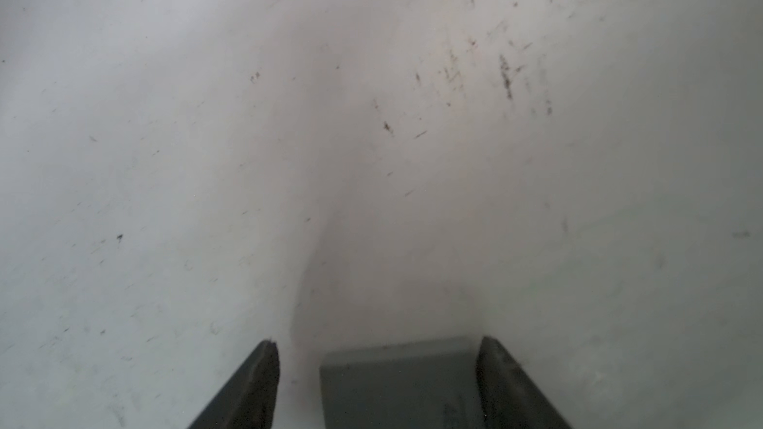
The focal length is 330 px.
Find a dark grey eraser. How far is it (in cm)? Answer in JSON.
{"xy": [400, 396], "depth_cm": 9.0}
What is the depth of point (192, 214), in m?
0.112
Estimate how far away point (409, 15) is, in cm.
11.0
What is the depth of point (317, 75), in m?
0.113
